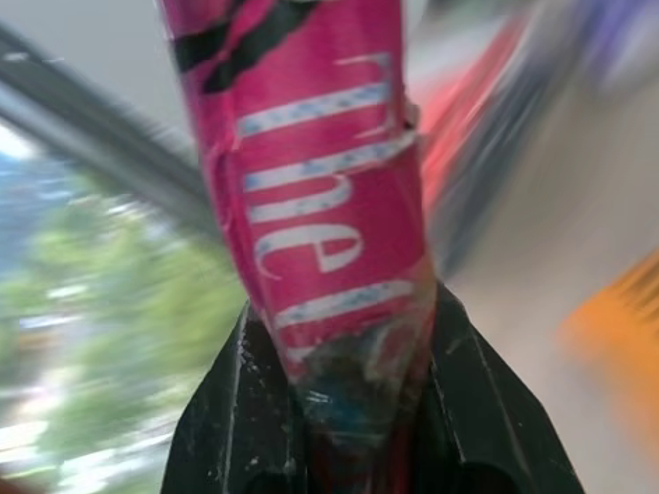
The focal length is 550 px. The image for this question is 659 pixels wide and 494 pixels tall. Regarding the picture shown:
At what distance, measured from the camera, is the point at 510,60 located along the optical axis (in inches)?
13.34

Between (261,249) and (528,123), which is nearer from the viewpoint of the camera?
(261,249)

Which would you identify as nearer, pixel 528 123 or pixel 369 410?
pixel 369 410

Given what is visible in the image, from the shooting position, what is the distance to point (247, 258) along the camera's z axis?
61 millimetres

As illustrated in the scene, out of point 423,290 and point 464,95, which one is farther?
point 464,95

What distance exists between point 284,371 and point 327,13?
3.8cm

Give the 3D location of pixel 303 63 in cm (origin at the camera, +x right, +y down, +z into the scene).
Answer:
(-0.3, -1.8, 5.5)

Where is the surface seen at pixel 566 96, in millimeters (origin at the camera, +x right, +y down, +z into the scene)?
(137, -87, 332)

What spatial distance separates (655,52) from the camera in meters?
0.30

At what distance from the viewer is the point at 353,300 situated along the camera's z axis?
0.191 feet

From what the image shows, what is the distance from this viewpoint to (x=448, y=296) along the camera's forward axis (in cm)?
7.3

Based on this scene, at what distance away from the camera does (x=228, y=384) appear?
60 mm

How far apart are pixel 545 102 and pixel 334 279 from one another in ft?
1.07

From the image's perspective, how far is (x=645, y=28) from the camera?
308 millimetres

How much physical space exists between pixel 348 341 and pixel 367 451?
0.53 inches

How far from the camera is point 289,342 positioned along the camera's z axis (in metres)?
0.06

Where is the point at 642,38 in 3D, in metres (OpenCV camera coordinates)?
(0.167, -0.112, 0.307)

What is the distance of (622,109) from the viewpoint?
30.0cm

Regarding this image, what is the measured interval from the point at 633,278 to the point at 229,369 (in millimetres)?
226
